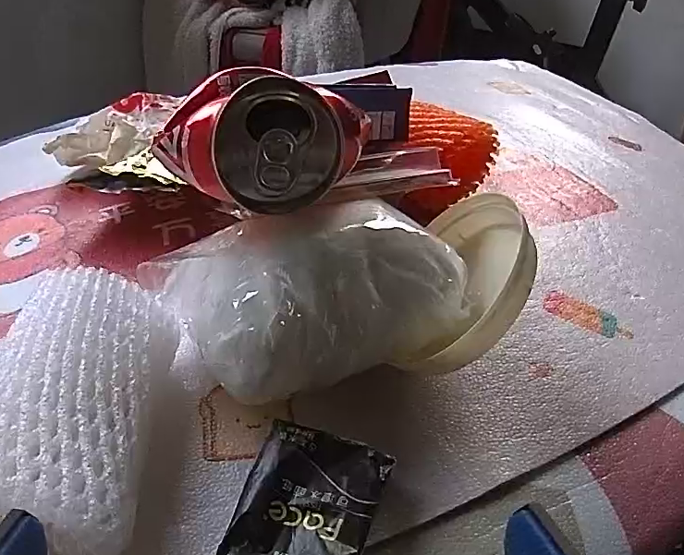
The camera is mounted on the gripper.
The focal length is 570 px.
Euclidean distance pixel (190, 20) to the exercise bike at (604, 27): 0.971 meters.
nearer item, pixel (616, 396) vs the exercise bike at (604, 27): Pixel (616, 396).
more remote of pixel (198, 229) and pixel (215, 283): Pixel (198, 229).
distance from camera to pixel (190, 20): 1.121 meters.
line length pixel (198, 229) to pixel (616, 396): 0.261 meters.
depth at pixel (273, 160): 0.214 meters.
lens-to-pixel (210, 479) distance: 0.205 meters.
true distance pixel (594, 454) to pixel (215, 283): 0.174 meters.
